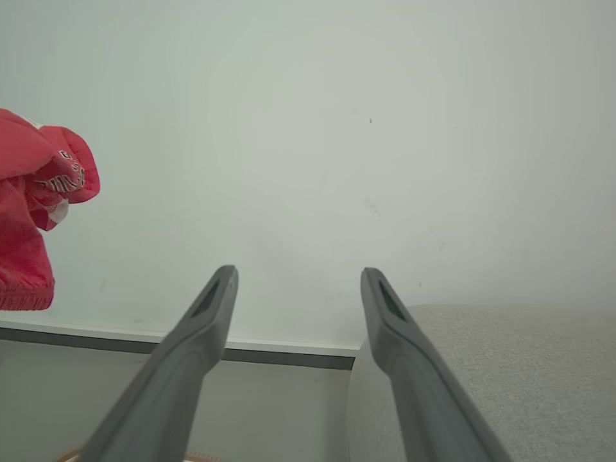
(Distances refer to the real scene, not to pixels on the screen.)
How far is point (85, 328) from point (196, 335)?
0.947m

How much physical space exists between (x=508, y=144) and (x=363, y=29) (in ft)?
1.129

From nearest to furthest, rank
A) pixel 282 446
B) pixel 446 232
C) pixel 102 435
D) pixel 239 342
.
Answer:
pixel 102 435 < pixel 282 446 < pixel 446 232 < pixel 239 342

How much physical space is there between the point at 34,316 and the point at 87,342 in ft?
0.512

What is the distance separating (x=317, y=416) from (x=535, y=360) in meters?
0.481

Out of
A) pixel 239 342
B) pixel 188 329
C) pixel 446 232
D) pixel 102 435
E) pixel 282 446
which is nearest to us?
pixel 102 435

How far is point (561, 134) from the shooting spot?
0.600m

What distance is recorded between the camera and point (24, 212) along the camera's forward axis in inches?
7.54

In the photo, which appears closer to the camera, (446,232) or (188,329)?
(188,329)

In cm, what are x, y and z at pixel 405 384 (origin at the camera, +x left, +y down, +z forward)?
(-2.2, 3.5, 7.0)

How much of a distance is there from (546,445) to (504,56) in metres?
0.606

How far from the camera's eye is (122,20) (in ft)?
1.924

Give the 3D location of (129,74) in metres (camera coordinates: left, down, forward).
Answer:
(0.347, -0.304, 0.614)

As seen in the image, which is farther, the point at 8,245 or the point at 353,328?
the point at 353,328

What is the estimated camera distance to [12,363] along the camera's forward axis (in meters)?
0.748

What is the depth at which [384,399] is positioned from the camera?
1.151 feet

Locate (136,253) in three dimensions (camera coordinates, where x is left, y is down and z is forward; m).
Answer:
(0.409, 0.054, 0.729)

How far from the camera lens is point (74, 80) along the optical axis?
622 mm

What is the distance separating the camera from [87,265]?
2.446 feet

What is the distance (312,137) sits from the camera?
0.631m

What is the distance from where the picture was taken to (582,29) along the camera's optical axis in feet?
1.793

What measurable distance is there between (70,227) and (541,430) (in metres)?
0.907

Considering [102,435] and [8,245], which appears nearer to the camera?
[102,435]
